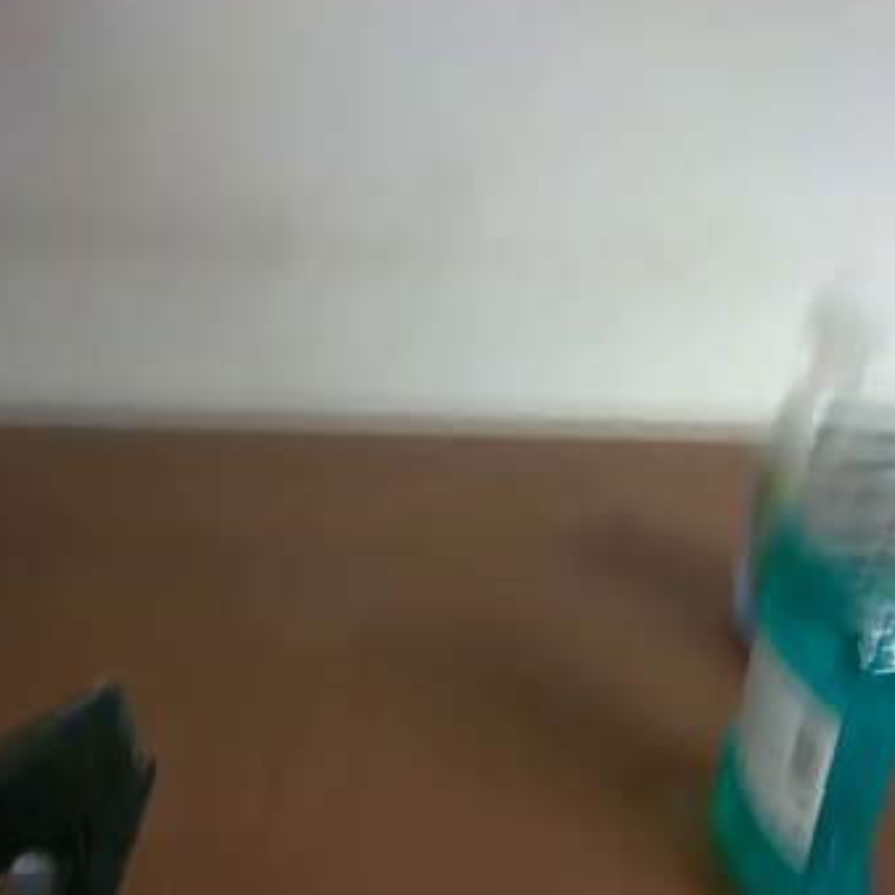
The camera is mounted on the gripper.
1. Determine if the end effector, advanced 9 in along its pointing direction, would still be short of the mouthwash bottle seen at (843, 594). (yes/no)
No
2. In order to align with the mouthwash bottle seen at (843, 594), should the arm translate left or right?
Right
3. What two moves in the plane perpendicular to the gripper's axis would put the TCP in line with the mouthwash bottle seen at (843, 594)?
3.1 in right and 3.0 in down
